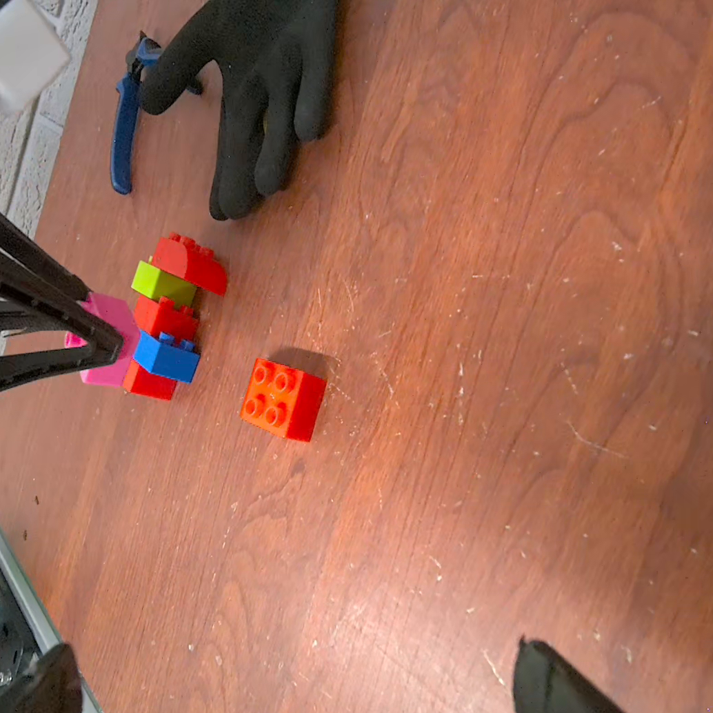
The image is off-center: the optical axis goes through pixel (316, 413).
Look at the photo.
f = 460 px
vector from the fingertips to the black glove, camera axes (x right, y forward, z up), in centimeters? [-2.1, 18.7, 25.7]
